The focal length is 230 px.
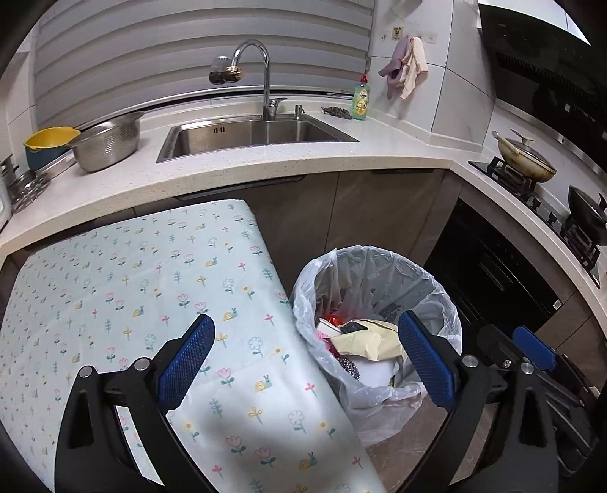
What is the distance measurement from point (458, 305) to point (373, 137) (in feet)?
2.589

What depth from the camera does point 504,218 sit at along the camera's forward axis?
57.6 cm

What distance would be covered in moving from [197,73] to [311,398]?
1.092 m

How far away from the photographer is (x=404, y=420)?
8.93 inches

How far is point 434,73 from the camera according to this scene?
0.629 meters

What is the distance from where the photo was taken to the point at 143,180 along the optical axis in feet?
1.290

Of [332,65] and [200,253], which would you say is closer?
[200,253]

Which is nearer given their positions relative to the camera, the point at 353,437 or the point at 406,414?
the point at 353,437

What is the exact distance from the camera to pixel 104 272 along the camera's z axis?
0.291 m

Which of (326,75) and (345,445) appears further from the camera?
(326,75)

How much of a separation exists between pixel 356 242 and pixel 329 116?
0.567m

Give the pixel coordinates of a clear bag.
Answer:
(378, 273)

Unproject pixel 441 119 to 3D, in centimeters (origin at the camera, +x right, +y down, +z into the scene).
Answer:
(56.7, -52.7, 74.6)

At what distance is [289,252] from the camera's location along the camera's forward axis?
701 mm

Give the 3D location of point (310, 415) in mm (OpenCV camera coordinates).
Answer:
(6, 170, 190)

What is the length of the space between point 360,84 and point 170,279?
1058 mm

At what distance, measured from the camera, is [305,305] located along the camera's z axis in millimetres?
262

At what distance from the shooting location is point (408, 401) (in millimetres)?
212
